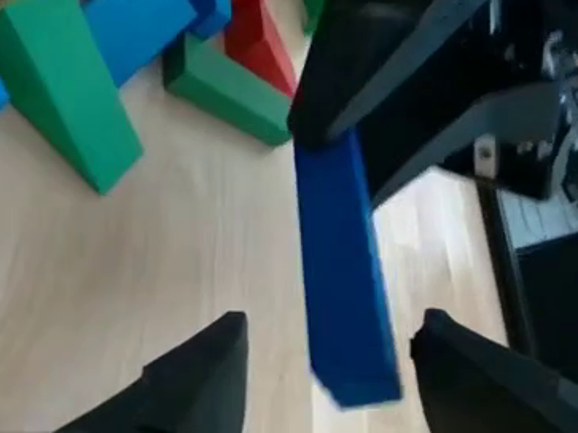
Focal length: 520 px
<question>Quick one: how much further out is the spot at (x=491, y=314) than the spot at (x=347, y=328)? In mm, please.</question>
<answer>Approx. 379 millimetres.</answer>
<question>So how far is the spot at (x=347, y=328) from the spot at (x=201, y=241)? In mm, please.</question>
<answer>Approx. 129 millimetres.</answer>
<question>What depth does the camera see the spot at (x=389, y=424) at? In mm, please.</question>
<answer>Approx. 279 millimetres.</answer>
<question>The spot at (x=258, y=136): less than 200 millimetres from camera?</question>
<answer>No.</answer>
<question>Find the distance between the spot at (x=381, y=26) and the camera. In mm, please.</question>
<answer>Approx. 124 millimetres.</answer>
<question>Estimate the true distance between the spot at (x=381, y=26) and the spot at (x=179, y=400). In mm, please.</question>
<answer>Approx. 97 millimetres.</answer>
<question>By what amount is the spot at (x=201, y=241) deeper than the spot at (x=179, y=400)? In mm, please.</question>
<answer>Approx. 148 millimetres.</answer>
